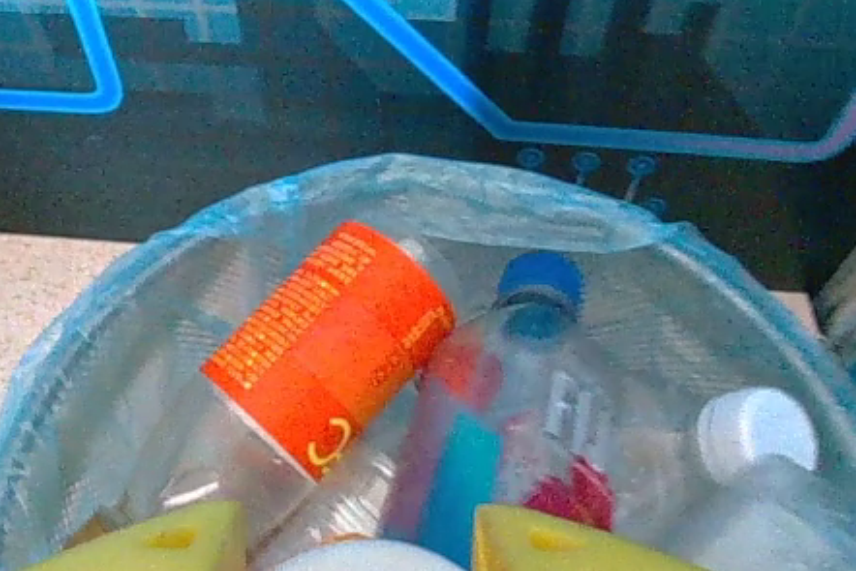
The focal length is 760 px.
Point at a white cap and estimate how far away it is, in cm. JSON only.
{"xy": [746, 426], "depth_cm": 23.8}
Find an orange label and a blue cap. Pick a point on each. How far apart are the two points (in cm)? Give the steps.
Orange label: pixel (349, 326), depth ≈ 24.9 cm
Blue cap: pixel (539, 268), depth ≈ 27.2 cm
Offset across the image ≈ 7.0 cm
Depth offset = 27.2 - 24.9 = 2.3 cm
Total distance = sqrt(offset across the image^2 + depth offset^2) = sqrt(7.0^2 + 2.3^2) = 7.4 cm
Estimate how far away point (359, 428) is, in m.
0.25
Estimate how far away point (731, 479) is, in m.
0.23
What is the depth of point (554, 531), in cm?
8.1
